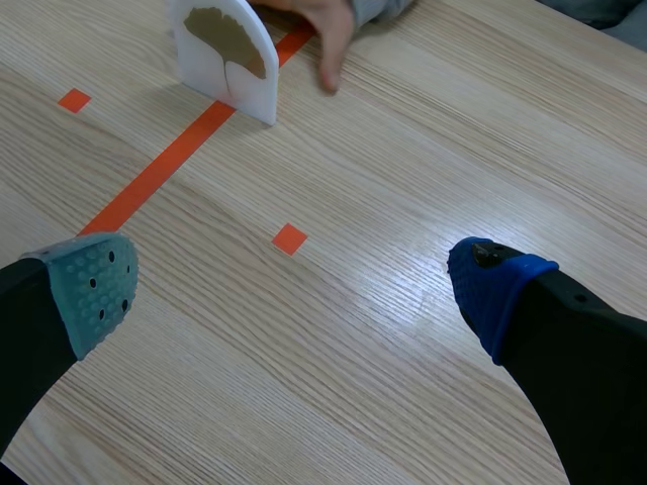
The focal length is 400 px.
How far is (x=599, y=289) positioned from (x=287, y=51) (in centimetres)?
34.2

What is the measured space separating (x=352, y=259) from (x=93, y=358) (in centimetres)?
18.6

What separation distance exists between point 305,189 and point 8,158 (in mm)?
228

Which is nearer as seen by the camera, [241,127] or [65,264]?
[65,264]

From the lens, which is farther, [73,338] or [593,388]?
[73,338]

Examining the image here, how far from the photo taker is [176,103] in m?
0.335

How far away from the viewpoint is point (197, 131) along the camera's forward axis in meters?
0.326

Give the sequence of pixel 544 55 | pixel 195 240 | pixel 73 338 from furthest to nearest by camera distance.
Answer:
pixel 544 55, pixel 195 240, pixel 73 338

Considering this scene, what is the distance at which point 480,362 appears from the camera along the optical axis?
278 mm

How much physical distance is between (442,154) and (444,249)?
9.0 cm

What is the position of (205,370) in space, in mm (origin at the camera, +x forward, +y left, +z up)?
(256, 80, -84)

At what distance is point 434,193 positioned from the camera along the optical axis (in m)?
0.329

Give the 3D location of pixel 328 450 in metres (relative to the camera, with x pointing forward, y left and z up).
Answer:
(0.246, 0.001, -0.131)

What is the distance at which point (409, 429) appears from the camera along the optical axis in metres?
0.256

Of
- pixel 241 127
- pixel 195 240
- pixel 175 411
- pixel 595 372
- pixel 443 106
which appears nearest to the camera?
pixel 595 372

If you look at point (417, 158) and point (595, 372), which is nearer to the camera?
point (595, 372)

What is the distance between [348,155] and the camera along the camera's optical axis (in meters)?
0.334

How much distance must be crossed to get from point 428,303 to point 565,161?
0.650ft

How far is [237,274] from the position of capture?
0.930ft

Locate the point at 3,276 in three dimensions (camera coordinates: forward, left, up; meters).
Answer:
(0.077, 0.064, -0.007)

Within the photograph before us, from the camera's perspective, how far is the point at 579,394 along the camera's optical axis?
0.239ft

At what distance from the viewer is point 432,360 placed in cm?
27.5

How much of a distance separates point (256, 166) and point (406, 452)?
0.768 ft
